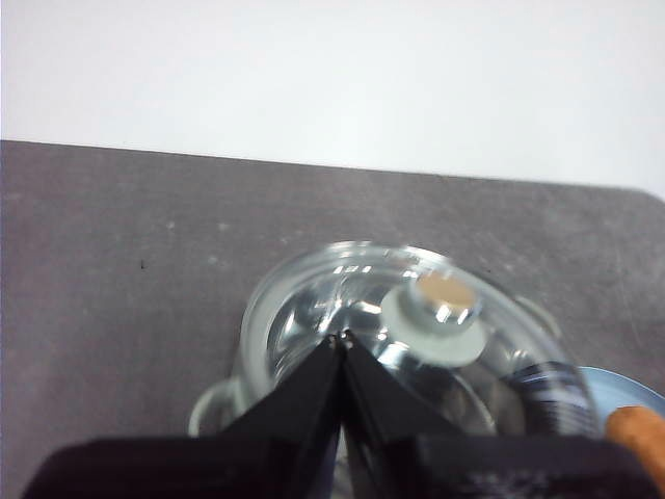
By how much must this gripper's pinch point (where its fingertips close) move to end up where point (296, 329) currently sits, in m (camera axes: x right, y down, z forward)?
(-0.033, 0.033, 0.222)

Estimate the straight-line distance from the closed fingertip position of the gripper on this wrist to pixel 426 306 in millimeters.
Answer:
158

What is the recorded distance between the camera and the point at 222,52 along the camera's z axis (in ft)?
2.274

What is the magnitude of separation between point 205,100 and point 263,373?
1.851ft

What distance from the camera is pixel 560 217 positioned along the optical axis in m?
0.864

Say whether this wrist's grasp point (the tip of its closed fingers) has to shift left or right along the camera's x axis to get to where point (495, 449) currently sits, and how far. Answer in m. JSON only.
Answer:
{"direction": "right", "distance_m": 0.018}

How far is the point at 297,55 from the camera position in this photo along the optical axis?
2.356 ft

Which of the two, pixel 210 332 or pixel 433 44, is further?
pixel 433 44

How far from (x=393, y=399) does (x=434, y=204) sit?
73.7cm

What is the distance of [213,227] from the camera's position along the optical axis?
61.8 cm

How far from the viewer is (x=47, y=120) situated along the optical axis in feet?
2.257

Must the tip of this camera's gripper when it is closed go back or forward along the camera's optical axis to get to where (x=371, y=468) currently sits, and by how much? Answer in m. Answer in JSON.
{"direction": "back", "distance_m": 0.049}

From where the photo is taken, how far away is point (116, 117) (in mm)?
710

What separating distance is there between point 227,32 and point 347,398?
2.249 feet

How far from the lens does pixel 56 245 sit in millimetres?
529

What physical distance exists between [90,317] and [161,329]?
6.7 cm

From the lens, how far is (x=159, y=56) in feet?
2.219

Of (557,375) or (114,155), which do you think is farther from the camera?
(114,155)

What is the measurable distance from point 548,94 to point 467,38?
0.200 metres

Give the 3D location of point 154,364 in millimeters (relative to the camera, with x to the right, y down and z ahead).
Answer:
(-168, 104, 429)

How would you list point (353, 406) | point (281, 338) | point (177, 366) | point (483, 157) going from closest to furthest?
point (353, 406), point (281, 338), point (177, 366), point (483, 157)

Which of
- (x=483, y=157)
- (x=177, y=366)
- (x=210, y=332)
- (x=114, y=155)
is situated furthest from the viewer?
(x=483, y=157)

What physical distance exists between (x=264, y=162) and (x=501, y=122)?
0.437 m

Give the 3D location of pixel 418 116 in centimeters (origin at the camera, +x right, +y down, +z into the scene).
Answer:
(13.6, -23.3, 82.5)

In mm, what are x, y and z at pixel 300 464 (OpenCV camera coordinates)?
(-6, 34, 75)

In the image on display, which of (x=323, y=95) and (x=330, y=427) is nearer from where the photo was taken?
(x=330, y=427)

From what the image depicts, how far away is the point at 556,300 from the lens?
649 millimetres
